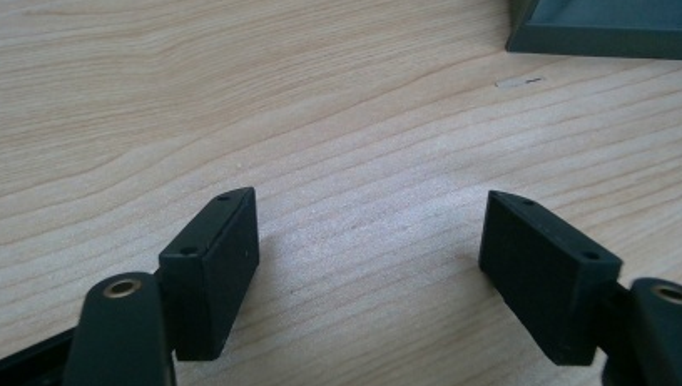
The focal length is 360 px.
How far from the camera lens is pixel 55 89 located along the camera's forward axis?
139 mm

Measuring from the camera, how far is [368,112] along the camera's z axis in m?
0.135

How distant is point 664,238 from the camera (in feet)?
0.370

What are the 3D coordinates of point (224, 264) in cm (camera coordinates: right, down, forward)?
(-2.4, 1.5, 7.4)

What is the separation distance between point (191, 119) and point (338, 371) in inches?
3.90

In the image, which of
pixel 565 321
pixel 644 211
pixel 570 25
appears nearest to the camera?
pixel 565 321

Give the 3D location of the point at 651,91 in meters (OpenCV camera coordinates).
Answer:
(0.121, -0.040, 0.142)

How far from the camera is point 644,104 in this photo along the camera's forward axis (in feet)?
0.456

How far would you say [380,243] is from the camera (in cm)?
11.1

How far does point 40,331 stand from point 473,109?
15.3 cm

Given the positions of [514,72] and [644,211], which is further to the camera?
[514,72]

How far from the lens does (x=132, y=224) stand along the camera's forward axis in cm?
11.2

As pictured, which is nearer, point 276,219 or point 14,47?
point 276,219

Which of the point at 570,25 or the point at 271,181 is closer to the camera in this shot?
the point at 271,181

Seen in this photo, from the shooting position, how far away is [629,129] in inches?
5.24

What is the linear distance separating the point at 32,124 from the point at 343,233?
0.398 feet

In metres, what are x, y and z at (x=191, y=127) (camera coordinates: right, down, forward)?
(-0.054, -0.024, 0.130)

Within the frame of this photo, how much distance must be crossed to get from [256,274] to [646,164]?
13.6 cm

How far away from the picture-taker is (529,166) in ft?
0.410

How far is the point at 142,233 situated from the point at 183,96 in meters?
0.056

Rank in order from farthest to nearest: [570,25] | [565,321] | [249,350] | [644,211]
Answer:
[570,25]
[644,211]
[249,350]
[565,321]

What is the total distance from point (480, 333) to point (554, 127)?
0.081 metres

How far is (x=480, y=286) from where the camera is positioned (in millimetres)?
105
